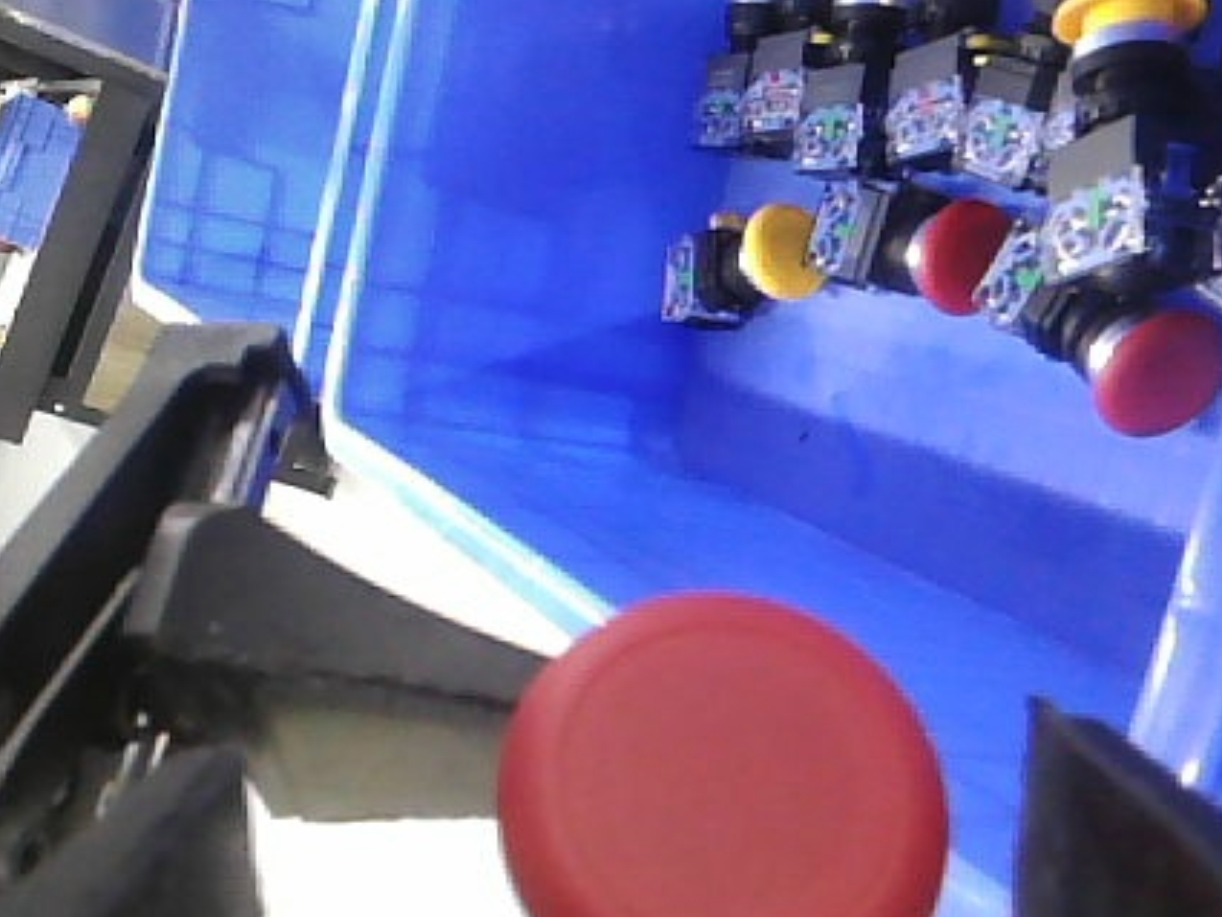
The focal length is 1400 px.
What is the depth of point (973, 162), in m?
0.452
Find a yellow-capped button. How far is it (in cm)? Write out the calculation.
Pixel: (777, 231)
Opposite edges: (769, 204), (788, 300)
Size in the image = √((788 - 769)² + (300 - 204)²) = 98 px
True size ≈ 3.9 cm
Distance from the camera = focal length × true size / size in the image = 1400 × 3.9 / 98 = 55.7 cm
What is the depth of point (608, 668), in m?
0.108
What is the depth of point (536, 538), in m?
0.401
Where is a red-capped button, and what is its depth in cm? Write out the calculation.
Pixel: (726, 800)
Opposite edges: (530, 913), (916, 720)
Size in the image = √((916 - 530)² + (913 - 720)²) = 432 px
True size ≈ 3.2 cm
Distance from the camera = focal length × true size / size in the image = 1400 × 3.2 / 432 = 10.4 cm
